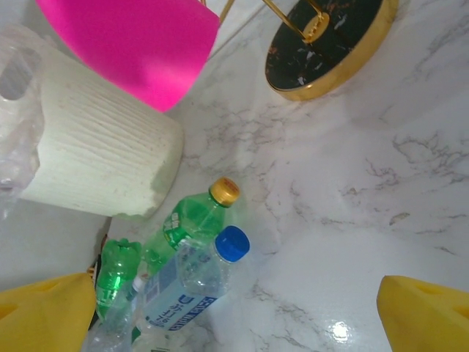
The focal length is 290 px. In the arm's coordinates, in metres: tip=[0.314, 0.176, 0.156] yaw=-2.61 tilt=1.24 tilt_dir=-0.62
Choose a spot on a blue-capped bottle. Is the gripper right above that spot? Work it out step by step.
Blue-capped bottle: pixel (194, 279)
Going straight down, the gripper lands at: (420, 329)
Error right in the image ≈ -0.164 m
Error up in the image ≈ 0.055 m
Image right, in the arm's axes = (cos(yaw), sin(yaw)) = (cos(-2.61), sin(-2.61)) = (-0.862, -0.507)
Image up, in the arm's axes = (-sin(yaw), cos(yaw)) = (0.507, -0.862)
Move = error right * image right + error up * image up = -0.164 * (-0.862, -0.507) + 0.055 * (0.507, -0.862) = (0.169, 0.036) m
Target = tip + move = (0.314, 0.176) + (0.169, 0.036) = (0.483, 0.212) m
Length of the move = sqrt(0.169^2 + 0.036^2) = 0.173 m
Lined up (within 0.02 m)? 0.173 >= 0.02, so no
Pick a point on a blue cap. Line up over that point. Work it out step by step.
Blue cap: pixel (231, 242)
Going straight down, the gripper lands at: (420, 329)
Error right in the image ≈ -0.124 m
Error up in the image ≈ 0.082 m
Image right, in the arm's axes = (cos(yaw), sin(yaw)) = (cos(-2.61), sin(-2.61)) = (-0.862, -0.507)
Image up, in the arm's axes = (-sin(yaw), cos(yaw)) = (0.507, -0.862)
Move = error right * image right + error up * image up = -0.124 * (-0.862, -0.507) + 0.082 * (0.507, -0.862) = (0.148, -0.008) m
Target = tip + move = (0.314, 0.176) + (0.148, -0.008) = (0.462, 0.168) m
Length of the move = sqrt(0.148^2 + (-0.008)^2) = 0.148 m
Lined up before moving (within 0.02 m)? 0.148 >= 0.02, so no
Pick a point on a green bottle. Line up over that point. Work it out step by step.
Green bottle: pixel (198, 216)
Going straight down, the gripper lands at: (420, 329)
Error right in the image ≈ -0.168 m
Error up in the image ≈ 0.123 m
Image right, in the arm's axes = (cos(yaw), sin(yaw)) = (cos(-2.61), sin(-2.61)) = (-0.862, -0.507)
Image up, in the arm's axes = (-sin(yaw), cos(yaw)) = (0.507, -0.862)
Move = error right * image right + error up * image up = -0.168 * (-0.862, -0.507) + 0.123 * (0.507, -0.862) = (0.207, -0.021) m
Target = tip + move = (0.314, 0.176) + (0.207, -0.021) = (0.521, 0.155) m
Length of the move = sqrt(0.207^2 + (-0.021)^2) = 0.208 m
Lined up before moving (within 0.02 m)? 0.208 >= 0.02, so no
